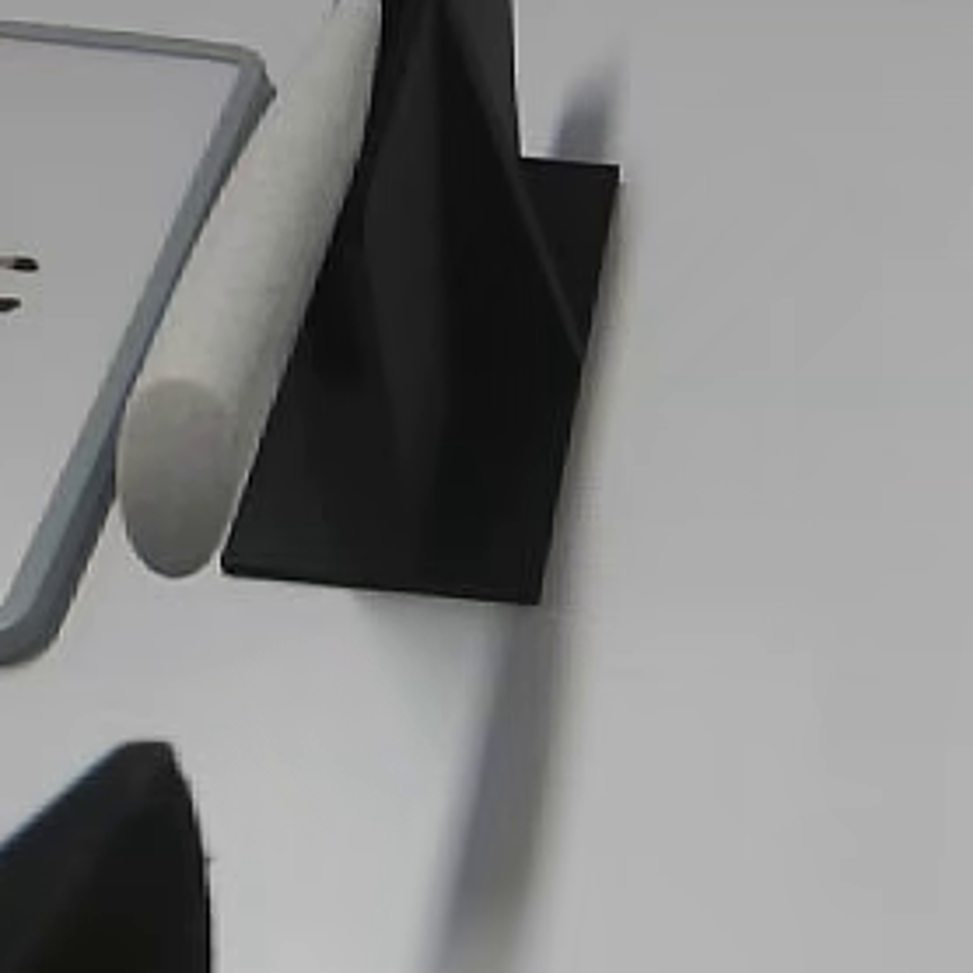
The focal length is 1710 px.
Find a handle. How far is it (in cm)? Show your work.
Location: (225, 334)
Opposite edges: (195, 255), (310, 296)
Size in the image = √((310 - 195)² + (296 - 255)²) = 122 px
Actual size ≈ 1.9 cm
Distance = focal length · actual size / size in the image = 1710 · 1.9 / 122 = 26.6 cm
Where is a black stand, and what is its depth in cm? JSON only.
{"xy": [421, 421], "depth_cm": 39.0}
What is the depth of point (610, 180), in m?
0.495
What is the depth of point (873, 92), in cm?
52.5
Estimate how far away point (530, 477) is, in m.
0.428
